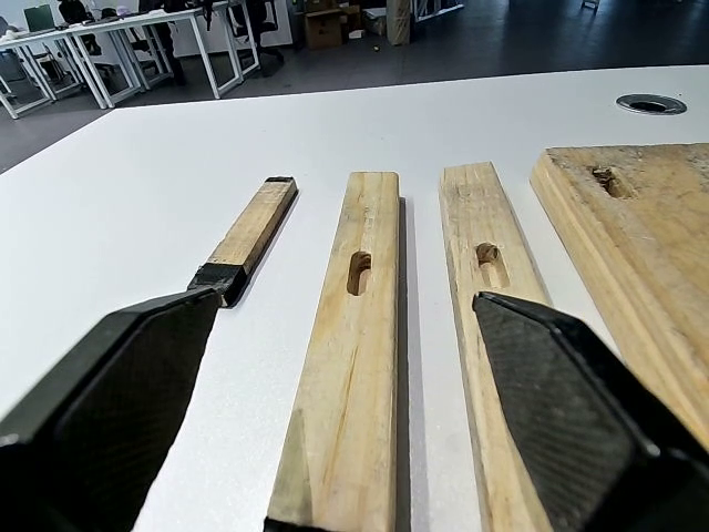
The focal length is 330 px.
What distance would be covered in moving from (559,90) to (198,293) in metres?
0.45

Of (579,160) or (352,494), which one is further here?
(579,160)

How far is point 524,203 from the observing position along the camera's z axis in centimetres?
22.9

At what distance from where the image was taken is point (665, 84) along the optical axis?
36.3 centimetres

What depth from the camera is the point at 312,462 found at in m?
0.10

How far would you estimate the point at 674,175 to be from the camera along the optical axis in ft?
0.62

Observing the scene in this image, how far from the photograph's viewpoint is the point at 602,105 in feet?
1.11

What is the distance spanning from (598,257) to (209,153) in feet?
1.15

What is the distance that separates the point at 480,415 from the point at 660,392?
0.06 m

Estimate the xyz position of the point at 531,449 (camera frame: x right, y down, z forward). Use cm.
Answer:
(3.5, 3.3, 6.8)

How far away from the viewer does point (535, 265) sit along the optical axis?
7.29 inches

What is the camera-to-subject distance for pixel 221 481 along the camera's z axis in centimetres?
12.3

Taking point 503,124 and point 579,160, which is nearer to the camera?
point 579,160

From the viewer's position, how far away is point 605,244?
6.15 inches

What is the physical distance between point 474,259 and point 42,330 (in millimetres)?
241

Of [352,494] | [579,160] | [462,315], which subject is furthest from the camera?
[579,160]

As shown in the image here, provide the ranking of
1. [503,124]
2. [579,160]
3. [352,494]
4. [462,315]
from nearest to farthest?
[352,494], [462,315], [579,160], [503,124]

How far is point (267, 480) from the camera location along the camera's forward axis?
121mm

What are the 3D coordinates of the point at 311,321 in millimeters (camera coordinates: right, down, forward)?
(-23, 19, 173)

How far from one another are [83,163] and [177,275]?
0.895ft

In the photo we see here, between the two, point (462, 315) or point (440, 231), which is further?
point (440, 231)

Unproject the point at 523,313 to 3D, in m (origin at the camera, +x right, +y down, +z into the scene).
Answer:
(0.036, 0.006, 0.073)

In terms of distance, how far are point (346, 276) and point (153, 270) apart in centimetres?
13.9
